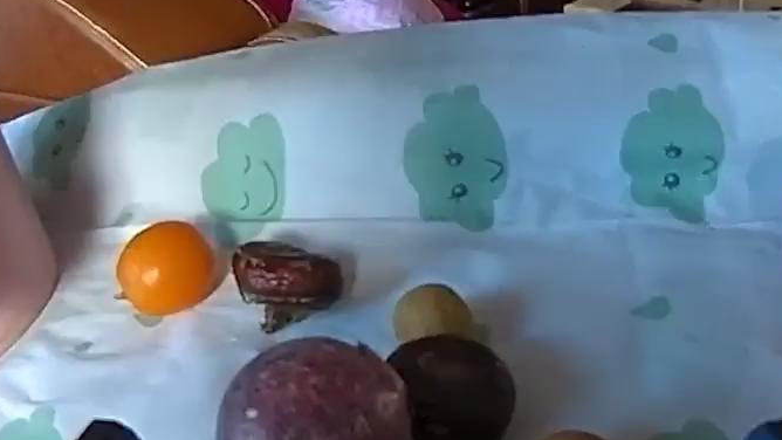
Suppose the image is mirrored across its horizontal midline. Is the mandarin at pixel (165, 267) then right or left of centre?
(a) right
(b) left
(b)
If this image were mirrored top-to-bottom, would the mandarin at pixel (165, 267) then be to the left or right of the mottled purple passion fruit at pixel (314, 435)?
(a) left
(b) right
(a)
